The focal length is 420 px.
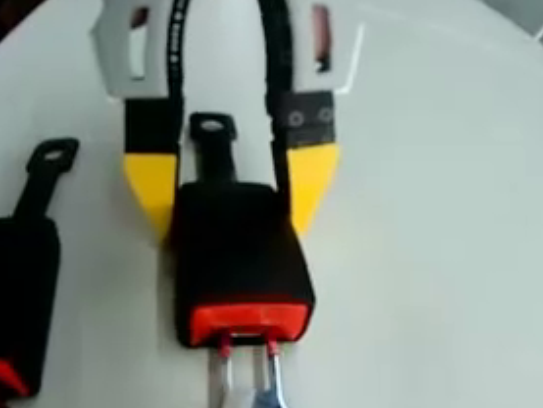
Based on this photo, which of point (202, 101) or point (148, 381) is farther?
point (202, 101)

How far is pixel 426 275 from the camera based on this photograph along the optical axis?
20.7 centimetres

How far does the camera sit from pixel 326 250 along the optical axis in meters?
0.205

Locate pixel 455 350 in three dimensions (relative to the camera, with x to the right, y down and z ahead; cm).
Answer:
(9.0, 6.5, 17.7)

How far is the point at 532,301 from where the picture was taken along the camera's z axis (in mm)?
214

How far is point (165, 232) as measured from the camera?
7.02 inches

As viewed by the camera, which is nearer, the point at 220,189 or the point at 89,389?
the point at 89,389

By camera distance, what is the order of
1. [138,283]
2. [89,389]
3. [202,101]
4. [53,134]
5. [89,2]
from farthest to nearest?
1. [89,2]
2. [202,101]
3. [53,134]
4. [138,283]
5. [89,389]

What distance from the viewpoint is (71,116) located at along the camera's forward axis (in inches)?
9.98

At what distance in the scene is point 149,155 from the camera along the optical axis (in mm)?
156

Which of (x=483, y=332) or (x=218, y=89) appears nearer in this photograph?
(x=483, y=332)

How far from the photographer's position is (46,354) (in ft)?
0.453

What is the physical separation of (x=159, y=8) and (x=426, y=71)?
0.379 m

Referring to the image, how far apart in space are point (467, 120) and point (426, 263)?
22.1cm

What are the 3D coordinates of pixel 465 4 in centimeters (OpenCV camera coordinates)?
(56.4, -62.4, 103.6)

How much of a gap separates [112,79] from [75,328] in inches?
3.90

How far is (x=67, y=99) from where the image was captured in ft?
0.885

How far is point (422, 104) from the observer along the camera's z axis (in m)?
0.362

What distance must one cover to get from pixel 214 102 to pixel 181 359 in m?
0.192

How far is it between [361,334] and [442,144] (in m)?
0.204

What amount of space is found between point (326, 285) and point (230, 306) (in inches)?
2.55

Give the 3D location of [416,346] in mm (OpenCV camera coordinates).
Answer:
(68, 62, 174)

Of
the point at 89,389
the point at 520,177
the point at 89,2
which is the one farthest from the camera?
the point at 89,2
